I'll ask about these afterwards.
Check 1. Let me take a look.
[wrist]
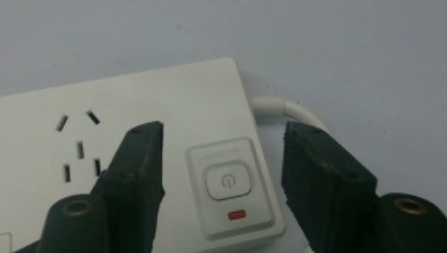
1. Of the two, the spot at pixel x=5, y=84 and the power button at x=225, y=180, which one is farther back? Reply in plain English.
Of the spot at pixel x=5, y=84 and the power button at x=225, y=180, the one farther from the camera is the spot at pixel x=5, y=84.
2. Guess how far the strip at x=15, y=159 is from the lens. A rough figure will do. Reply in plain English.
The depth of the strip at x=15, y=159 is 139mm.
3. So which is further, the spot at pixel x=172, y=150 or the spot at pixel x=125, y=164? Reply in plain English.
Between the spot at pixel x=172, y=150 and the spot at pixel x=125, y=164, the more distant from the lens is the spot at pixel x=172, y=150.
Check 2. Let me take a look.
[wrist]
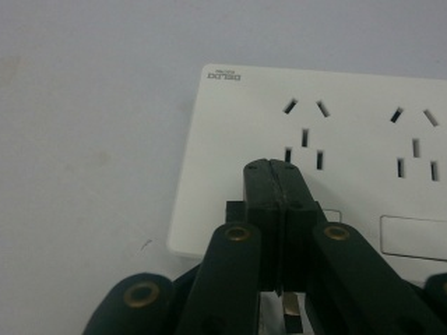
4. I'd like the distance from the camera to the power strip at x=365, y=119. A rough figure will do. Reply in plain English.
In camera coordinates, the power strip at x=365, y=119 has a depth of 123mm.
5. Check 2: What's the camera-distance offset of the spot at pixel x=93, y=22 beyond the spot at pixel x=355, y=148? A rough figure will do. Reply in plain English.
The depth gap between the spot at pixel x=355, y=148 and the farther spot at pixel x=93, y=22 is 70mm.
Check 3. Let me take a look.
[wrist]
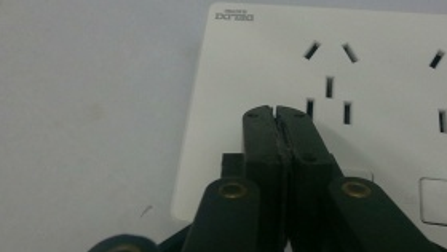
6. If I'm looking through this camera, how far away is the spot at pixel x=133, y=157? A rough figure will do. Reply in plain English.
Looking through the camera, the spot at pixel x=133, y=157 is about 148mm away.
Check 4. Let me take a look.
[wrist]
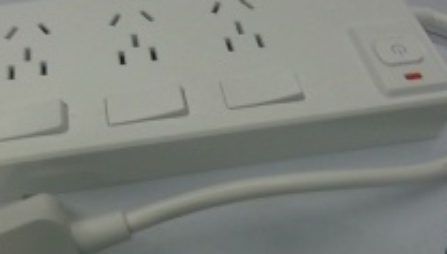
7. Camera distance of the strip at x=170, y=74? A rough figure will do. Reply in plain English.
The estimated depth of the strip at x=170, y=74 from the camera is 185mm.
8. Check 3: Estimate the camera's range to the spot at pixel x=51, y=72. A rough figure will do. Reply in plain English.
By my estimate, the spot at pixel x=51, y=72 is 167mm from the camera.
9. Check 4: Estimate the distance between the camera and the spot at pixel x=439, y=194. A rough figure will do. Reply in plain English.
The distance from the camera to the spot at pixel x=439, y=194 is 190mm.
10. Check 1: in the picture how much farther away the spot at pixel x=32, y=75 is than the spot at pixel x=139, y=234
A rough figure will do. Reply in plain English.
Seen from the camera, the spot at pixel x=32, y=75 lies further off than the spot at pixel x=139, y=234 by about 112mm.
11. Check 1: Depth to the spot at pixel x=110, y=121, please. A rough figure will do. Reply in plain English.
The spot at pixel x=110, y=121 has a depth from the camera of 150mm.
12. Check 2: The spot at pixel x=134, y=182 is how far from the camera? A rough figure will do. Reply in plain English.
Looking through the camera, the spot at pixel x=134, y=182 is about 152mm away.
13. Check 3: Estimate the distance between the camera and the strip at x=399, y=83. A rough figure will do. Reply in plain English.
The estimated depth of the strip at x=399, y=83 from the camera is 118mm.
